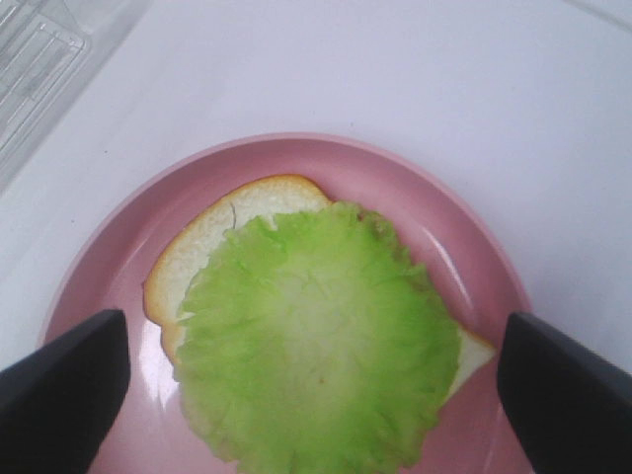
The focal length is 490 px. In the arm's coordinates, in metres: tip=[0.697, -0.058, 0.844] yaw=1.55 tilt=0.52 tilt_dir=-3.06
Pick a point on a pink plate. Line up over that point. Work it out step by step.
Pink plate: at (150, 438)
Where the gripper would land: (323, 325)
Offset right in the picture ≈ -0.077 m
Offset up in the picture ≈ -0.050 m
Picture right, in the arm's axes = (cos(yaw), sin(yaw)) = (cos(1.55), sin(1.55)) = (0.021, 1.000)
Picture up, in the arm's axes = (-sin(yaw), cos(yaw)) = (-1.000, 0.021)
Move = offset right * picture right + offset up * picture up = -0.077 * (0.021, 1.000) + (-0.050) * (-1.000, 0.021) = (0.048, -0.078) m
New position = tip + move = (0.697, -0.058) + (0.048, -0.078) = (0.745, -0.136) m
Length of the move = sqrt(0.048^2 + (-0.078)^2) = 0.092 m
Already lined up (within 0.02 m)? 0.092 >= 0.02, so no
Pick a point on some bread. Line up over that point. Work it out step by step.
Bread: at (281, 193)
Where the gripper would land: (323, 325)
Offset right in the picture ≈ -0.019 m
Offset up in the picture ≈ 0.060 m
Picture right, in the arm's axes = (cos(yaw), sin(yaw)) = (cos(1.55), sin(1.55)) = (0.021, 1.000)
Picture up, in the arm's axes = (-sin(yaw), cos(yaw)) = (-1.000, 0.021)
Move = offset right * picture right + offset up * picture up = -0.019 * (0.021, 1.000) + 0.060 * (-1.000, 0.021) = (-0.060, -0.018) m
New position = tip + move = (0.697, -0.058) + (-0.060, -0.018) = (0.637, -0.076) m
Length of the move = sqrt((-0.060)^2 + (-0.018)^2) = 0.063 m
Already lined up (within 0.02 m)? 0.063 >= 0.02, so no
